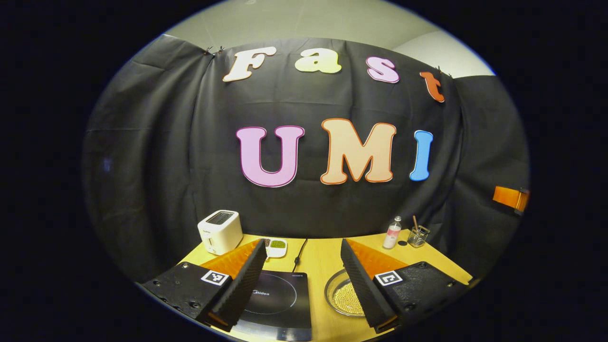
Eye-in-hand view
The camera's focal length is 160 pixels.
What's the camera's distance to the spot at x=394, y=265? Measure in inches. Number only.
3.0

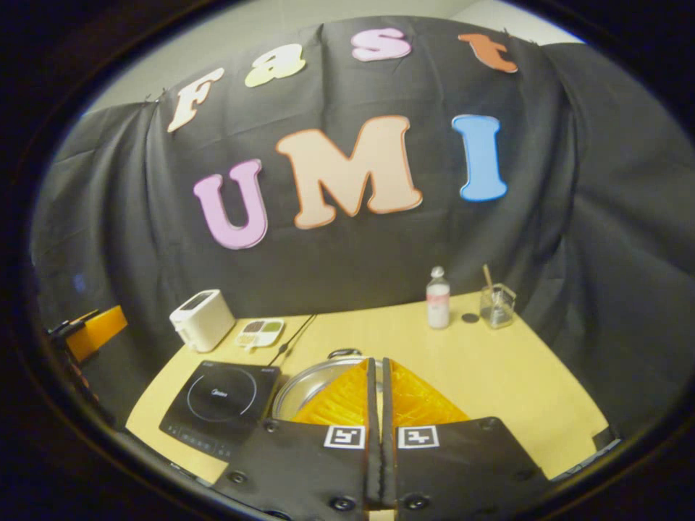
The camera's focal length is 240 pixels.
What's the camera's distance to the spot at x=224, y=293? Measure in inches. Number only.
29.9

